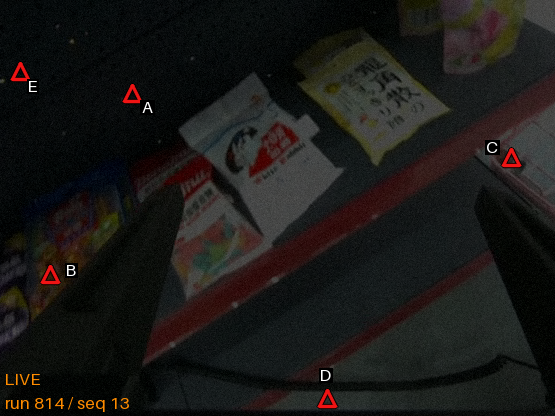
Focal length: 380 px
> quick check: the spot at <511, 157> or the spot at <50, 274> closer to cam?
The spot at <50, 274>
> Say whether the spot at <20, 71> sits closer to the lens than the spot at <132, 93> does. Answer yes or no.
Yes
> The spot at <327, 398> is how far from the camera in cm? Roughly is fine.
83 centimeters
